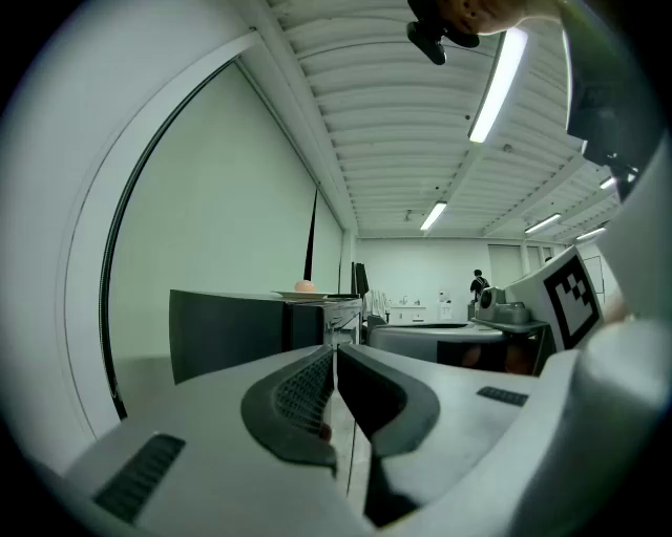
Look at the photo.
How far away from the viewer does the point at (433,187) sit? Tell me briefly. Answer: The point at (433,187) sits about 7.8 feet away.
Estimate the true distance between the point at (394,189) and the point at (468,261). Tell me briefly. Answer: Somewhere around 10.5 feet.
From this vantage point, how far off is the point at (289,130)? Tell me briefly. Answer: 4.0 feet or so.
